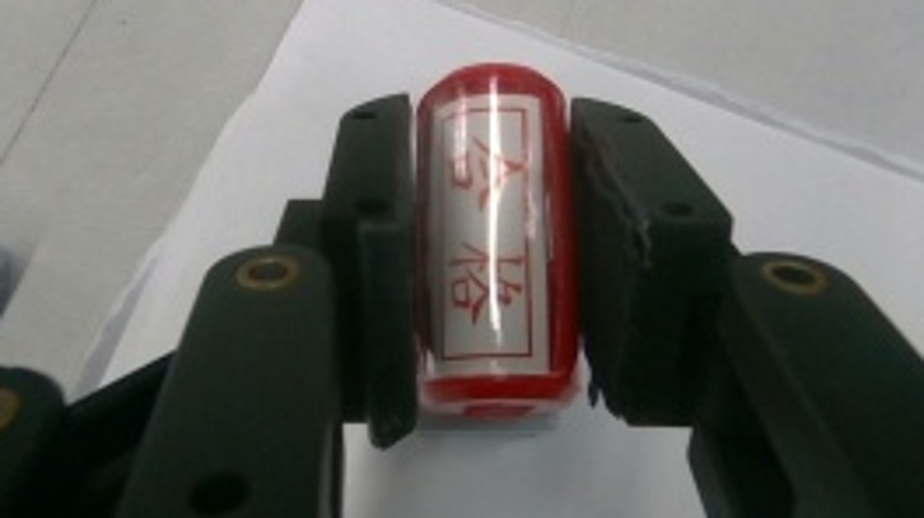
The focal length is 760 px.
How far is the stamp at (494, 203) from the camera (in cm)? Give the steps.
Physical size: about 4.9 cm
Endpoints: (491, 64), (500, 417)
Size in pixels = sqrt((500 - 491)^2 + (417 - 64)^2) = 353 px
Depth = focal length * physical size / size in pixels = 760 * 4.9 / 353 = 10.5 cm
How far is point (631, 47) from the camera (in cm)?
15.9
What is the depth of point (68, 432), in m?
0.06
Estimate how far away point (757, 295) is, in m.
0.08
